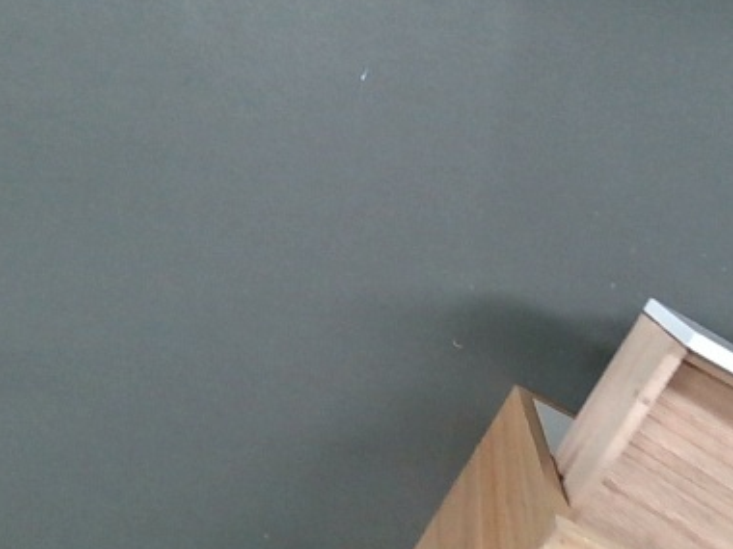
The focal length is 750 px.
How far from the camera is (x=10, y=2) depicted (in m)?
0.543

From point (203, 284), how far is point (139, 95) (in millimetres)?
138

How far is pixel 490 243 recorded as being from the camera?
1.790 feet

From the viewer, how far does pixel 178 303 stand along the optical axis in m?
0.577

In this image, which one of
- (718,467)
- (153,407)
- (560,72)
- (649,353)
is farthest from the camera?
(153,407)

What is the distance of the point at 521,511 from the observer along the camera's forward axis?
1.356ft

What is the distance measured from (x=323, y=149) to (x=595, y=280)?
220 mm

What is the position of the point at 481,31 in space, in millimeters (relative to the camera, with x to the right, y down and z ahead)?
(79, -165, 517)

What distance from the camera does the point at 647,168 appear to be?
524 mm

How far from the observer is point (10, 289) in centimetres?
58.6

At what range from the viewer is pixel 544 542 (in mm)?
363

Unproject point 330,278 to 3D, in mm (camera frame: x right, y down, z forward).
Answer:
(-25, 3, 562)

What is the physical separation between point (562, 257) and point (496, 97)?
0.124 metres

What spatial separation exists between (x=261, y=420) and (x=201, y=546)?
4.94 inches

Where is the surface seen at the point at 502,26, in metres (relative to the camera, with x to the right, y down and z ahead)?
(0.093, -0.169, 0.515)

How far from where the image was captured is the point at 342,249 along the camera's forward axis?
55.7cm

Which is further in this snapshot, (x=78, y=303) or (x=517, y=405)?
(x=78, y=303)

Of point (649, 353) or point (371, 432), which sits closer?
point (649, 353)

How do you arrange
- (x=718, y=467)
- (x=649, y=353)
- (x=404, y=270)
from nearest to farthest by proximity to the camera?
(x=649, y=353) < (x=718, y=467) < (x=404, y=270)

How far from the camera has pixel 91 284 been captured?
580 mm

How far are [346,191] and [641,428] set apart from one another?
0.262 metres

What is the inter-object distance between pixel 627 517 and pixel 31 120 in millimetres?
485

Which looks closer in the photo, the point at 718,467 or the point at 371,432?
the point at 718,467
